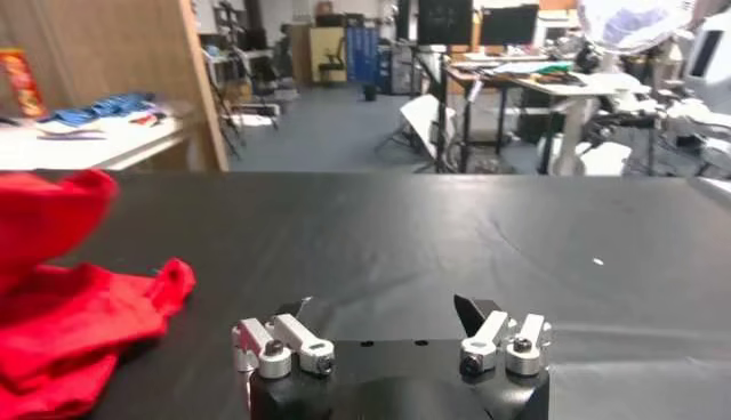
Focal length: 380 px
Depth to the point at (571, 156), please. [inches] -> Maybe 62.1 in.
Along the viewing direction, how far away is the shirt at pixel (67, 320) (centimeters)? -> 28.9 cm or so.
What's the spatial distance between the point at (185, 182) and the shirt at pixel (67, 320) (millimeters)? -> I'd say 389 mm.
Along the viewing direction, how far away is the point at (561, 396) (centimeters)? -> 25.5 cm, roughly.
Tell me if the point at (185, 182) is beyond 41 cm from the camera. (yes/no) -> Yes
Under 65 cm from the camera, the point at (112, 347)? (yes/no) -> Yes
